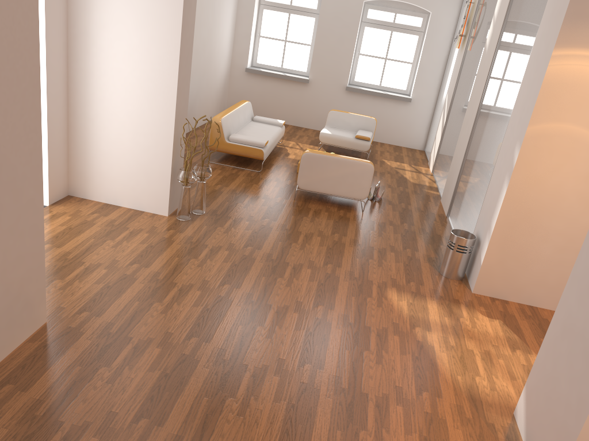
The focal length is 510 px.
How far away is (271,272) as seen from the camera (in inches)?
181

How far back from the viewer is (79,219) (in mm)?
4966

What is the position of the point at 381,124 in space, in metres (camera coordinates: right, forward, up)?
(1.79, 10.55, 1.99)

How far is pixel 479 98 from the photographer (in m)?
6.34

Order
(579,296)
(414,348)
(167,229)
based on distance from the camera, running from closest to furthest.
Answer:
(579,296), (414,348), (167,229)

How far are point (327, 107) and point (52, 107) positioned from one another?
21.6ft

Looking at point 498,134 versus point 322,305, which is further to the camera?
point 498,134

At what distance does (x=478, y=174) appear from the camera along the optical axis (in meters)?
5.64

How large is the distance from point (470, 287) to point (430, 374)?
163 centimetres

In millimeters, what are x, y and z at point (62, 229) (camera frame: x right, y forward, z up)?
(-2148, 4722, -83)

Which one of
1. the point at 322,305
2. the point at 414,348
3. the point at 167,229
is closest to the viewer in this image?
the point at 414,348

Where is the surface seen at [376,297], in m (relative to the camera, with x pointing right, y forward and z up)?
(0.72, 4.48, -0.67)

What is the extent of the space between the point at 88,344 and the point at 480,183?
13.7ft

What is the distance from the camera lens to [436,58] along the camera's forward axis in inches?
391

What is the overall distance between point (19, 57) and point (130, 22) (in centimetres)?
233

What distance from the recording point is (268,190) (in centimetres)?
668

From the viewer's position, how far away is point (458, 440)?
9.94ft

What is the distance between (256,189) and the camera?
262 inches

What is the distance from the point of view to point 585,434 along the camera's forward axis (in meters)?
2.50

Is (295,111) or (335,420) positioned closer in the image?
(335,420)

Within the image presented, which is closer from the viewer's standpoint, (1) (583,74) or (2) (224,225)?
(1) (583,74)

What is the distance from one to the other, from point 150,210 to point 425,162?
19.4 feet

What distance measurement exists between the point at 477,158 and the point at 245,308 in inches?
134
